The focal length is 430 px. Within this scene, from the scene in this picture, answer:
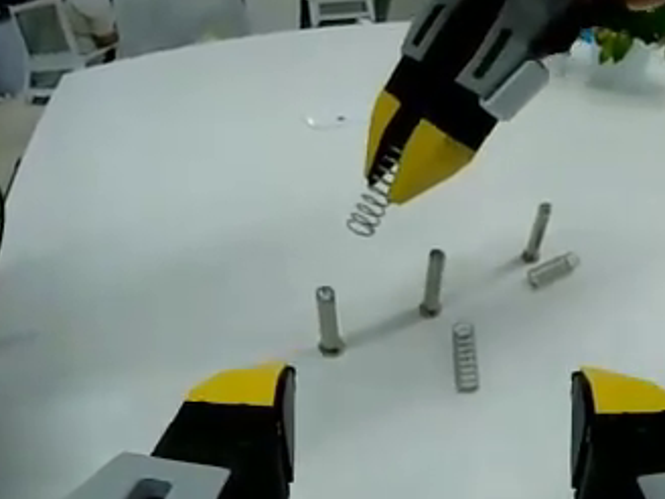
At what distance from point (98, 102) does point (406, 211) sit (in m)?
0.640

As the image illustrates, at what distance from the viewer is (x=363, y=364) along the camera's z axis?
0.290 metres

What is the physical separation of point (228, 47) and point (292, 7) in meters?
2.057

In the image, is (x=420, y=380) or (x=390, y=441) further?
(x=420, y=380)

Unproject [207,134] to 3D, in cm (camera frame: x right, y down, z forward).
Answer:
(-17.9, -15.0, 56.7)

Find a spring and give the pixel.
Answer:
(370, 199)

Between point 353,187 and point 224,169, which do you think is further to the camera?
point 224,169

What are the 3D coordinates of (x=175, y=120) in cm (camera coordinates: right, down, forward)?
(-24.9, -18.2, 60.9)

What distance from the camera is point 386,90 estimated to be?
0.217m

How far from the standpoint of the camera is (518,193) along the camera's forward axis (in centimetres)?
43.8

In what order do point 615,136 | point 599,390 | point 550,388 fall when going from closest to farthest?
point 599,390, point 550,388, point 615,136

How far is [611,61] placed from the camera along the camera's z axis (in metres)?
0.693

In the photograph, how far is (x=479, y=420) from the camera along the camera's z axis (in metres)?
0.247

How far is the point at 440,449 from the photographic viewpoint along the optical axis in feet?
0.774

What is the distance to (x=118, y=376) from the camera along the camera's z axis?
28.1cm

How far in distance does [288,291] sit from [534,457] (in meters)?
0.218

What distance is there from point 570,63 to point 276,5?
2332 mm

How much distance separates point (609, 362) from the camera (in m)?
0.262
